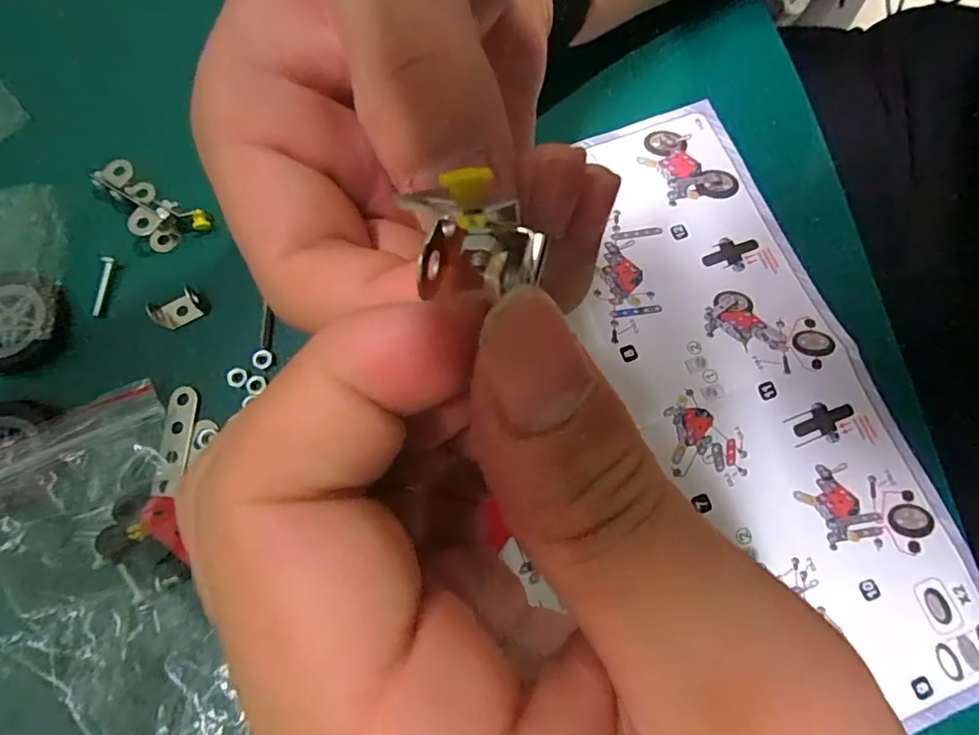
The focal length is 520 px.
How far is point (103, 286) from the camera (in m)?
0.188
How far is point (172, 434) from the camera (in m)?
0.177
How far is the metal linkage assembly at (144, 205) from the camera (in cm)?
19.4
